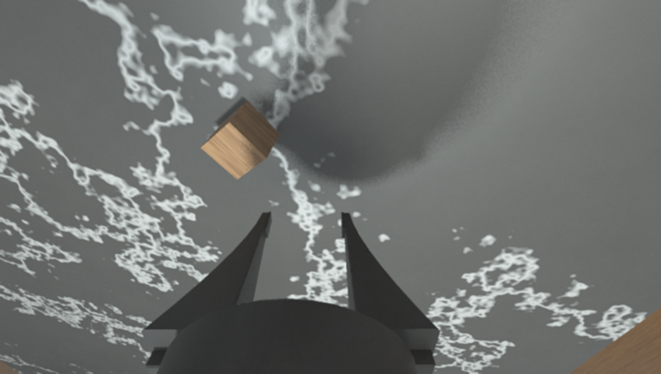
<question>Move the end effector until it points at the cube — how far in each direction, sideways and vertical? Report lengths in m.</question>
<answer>0.041 to the left, 0.031 up</answer>
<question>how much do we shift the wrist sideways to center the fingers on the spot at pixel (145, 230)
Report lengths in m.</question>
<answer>0.173 to the left</answer>
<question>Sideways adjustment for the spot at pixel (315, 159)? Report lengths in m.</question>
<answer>0.003 to the right</answer>
